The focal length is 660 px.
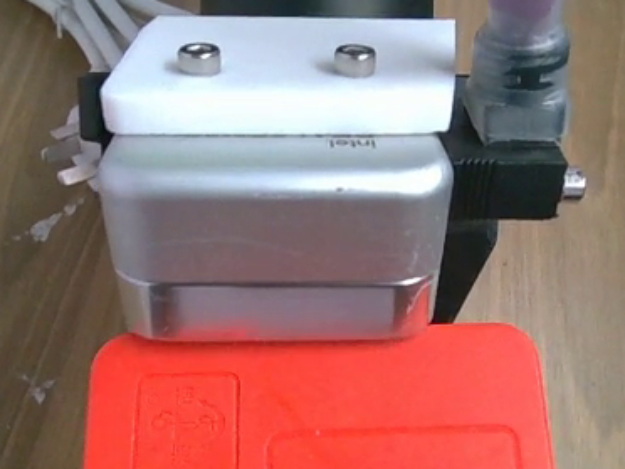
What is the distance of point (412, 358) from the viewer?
0.272 feet

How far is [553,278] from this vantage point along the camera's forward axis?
10.74 inches

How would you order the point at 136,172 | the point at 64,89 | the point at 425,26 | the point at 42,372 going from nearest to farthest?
the point at 136,172 < the point at 425,26 < the point at 42,372 < the point at 64,89

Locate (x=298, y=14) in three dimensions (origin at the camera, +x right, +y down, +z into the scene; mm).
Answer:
(-3, -45, 140)

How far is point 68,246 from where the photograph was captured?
25.3 cm

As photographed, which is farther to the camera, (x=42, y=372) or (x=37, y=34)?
(x=37, y=34)

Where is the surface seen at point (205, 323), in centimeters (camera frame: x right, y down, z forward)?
(-1.3, 1.1, 8.2)

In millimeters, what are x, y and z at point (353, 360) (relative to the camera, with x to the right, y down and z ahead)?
(5, 16, 83)

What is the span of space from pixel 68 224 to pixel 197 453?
0.653 feet

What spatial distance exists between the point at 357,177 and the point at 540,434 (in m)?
0.040

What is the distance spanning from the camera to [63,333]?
236mm

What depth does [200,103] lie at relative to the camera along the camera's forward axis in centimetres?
7.8

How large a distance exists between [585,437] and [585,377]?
0.024 metres

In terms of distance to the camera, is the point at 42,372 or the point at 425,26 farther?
the point at 42,372

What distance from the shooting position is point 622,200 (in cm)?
29.7

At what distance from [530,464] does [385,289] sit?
0.028 meters

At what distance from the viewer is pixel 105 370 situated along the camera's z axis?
8.3 cm

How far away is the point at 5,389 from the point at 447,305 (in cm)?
16.1

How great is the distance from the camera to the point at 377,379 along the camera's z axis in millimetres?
82

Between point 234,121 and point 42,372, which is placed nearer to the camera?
point 234,121

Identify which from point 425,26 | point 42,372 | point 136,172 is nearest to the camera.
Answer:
point 136,172

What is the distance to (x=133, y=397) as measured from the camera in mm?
81

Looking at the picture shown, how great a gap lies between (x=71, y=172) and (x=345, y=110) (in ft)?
0.676
